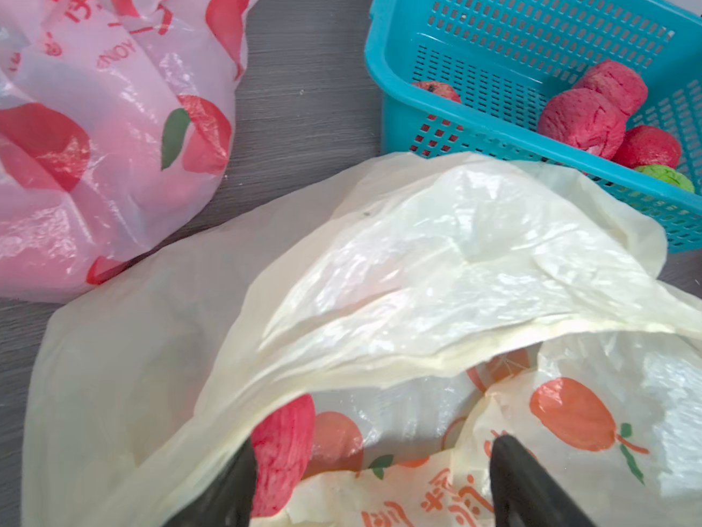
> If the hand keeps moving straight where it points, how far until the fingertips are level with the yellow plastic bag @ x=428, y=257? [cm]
4.2 cm
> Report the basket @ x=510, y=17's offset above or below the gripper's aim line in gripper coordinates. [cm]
Up 12.7 cm
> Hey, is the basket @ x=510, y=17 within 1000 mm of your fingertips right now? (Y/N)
Y
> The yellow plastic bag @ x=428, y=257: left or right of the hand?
Right
